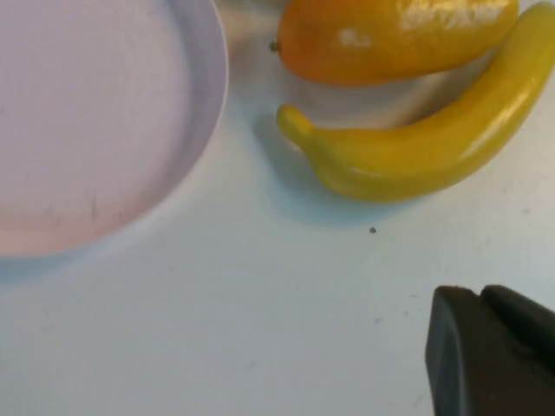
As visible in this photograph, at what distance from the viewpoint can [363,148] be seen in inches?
10.09

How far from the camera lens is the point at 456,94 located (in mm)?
311

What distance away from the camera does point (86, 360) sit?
0.251 metres

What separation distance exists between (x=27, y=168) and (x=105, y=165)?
3.7 cm

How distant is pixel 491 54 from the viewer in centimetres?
30.1

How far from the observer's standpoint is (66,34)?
0.284 metres

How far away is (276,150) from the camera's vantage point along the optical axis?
0.288m

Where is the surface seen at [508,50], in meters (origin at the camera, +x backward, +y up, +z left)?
(-0.277, 0.088, -0.122)

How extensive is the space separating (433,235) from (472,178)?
0.143 ft

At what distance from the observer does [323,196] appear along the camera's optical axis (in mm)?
286

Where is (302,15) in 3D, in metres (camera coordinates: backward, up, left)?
(-0.252, 0.097, -0.013)

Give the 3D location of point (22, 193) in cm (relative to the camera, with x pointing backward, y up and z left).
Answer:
(-26.2, 1.3, 12.4)

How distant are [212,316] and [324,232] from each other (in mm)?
74

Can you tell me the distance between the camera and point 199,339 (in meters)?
0.260

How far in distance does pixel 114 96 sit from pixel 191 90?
0.040 metres

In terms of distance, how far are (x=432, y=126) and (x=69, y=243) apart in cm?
18.5

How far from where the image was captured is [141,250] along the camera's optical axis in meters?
0.266

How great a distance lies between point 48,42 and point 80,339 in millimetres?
157
